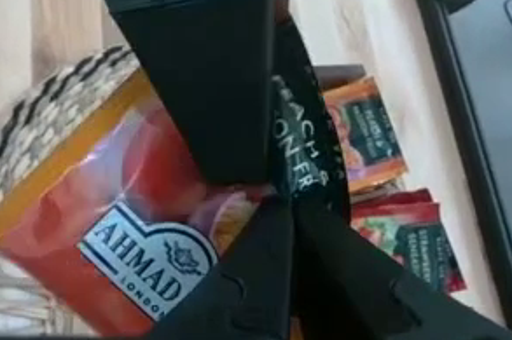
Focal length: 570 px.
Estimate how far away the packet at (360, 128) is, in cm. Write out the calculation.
Actual size ≈ 6.4 cm
Edges: (346, 84), (379, 183)
Size in pixels = sqrt((379 - 346)^2 + (183 - 84)^2) = 104 px
Depth = focal length * actual size / size in pixels = 570 * 6.4 / 104 = 35.1 cm
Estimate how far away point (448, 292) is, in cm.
33.8
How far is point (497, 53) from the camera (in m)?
2.539
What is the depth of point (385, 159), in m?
0.346
